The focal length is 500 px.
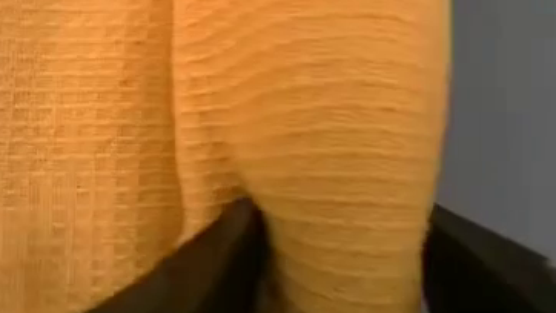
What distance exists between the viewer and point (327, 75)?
0.09 m

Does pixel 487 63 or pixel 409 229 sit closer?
pixel 409 229

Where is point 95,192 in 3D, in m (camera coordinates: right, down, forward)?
(-0.042, 0.008, 0.116)

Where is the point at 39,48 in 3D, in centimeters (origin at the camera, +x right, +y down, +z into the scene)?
(-5.7, -2.6, 11.9)

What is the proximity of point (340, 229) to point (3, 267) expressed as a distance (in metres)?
0.08

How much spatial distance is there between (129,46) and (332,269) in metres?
0.07

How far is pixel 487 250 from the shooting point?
79mm

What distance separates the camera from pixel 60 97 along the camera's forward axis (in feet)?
0.39

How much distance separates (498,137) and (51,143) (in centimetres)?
11.1

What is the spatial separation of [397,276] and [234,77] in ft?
0.17

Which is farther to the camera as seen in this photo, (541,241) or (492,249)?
(541,241)

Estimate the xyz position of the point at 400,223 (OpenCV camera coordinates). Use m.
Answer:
(0.023, 0.012, 0.093)

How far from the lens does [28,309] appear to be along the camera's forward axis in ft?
0.37

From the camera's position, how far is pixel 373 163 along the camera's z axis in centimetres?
9.3

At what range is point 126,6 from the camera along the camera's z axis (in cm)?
12.2

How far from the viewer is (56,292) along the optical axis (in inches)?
4.45

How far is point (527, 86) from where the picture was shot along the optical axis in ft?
0.43

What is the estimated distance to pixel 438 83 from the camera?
9.9 centimetres

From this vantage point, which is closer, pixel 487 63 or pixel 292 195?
pixel 292 195
